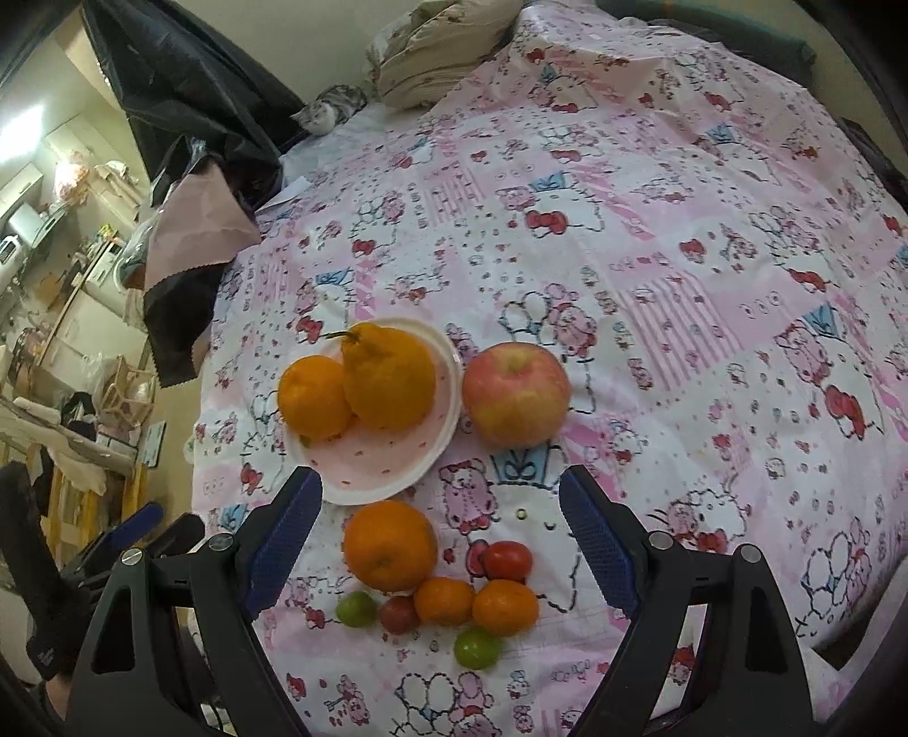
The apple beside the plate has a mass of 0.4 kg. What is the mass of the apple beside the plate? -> The apple's mass is 0.4 kg.
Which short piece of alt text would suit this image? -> Gripper jaws above assorted fruit and a plate on a pink and white cartoon-print cloth.
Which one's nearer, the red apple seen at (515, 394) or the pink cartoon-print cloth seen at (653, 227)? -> The red apple.
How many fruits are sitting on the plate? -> There are two fruits on the plate.
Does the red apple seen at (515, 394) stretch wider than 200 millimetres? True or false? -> False.
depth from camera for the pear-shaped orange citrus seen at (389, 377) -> Roughly 270 millimetres.
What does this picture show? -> A two-fingered gripper reaches over a cartoon-print cloth where an apple, orange citrus fruits, a plate and several small round fruits are laid out.
